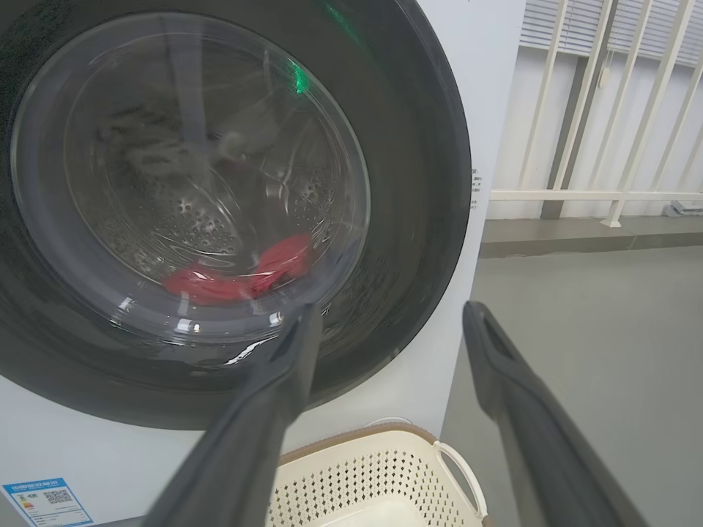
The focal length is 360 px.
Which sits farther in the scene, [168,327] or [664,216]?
[664,216]

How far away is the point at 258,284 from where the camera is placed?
468 mm

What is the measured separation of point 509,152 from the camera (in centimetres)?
133.1

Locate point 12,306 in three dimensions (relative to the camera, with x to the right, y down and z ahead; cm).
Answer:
(-29.7, 3.7, 33.3)

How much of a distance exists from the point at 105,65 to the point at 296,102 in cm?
15.0

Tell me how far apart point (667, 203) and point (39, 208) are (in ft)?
7.366

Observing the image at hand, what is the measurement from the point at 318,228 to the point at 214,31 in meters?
0.213

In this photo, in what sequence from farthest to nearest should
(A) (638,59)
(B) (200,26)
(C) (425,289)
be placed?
1. (A) (638,59)
2. (C) (425,289)
3. (B) (200,26)

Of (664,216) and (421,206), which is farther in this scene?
(664,216)

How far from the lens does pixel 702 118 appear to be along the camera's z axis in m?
1.384

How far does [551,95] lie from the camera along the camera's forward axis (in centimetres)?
129.1

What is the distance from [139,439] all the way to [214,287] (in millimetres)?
203

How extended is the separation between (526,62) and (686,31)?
2.295 feet

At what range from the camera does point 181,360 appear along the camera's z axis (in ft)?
1.323

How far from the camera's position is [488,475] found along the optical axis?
582 mm

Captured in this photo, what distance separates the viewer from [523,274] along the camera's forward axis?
1.198 metres

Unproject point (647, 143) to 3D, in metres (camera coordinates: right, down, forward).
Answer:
(1.301, -0.528, 1.408)

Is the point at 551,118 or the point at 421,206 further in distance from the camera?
the point at 551,118

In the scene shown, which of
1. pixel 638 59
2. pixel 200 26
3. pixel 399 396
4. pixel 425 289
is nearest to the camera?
pixel 200 26

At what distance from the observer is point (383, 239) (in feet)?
1.200

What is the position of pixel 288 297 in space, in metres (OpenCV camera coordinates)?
(-0.076, 0.043, 0.454)

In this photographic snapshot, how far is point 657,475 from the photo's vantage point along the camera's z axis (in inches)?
22.35

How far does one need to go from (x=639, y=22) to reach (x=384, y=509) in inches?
67.16
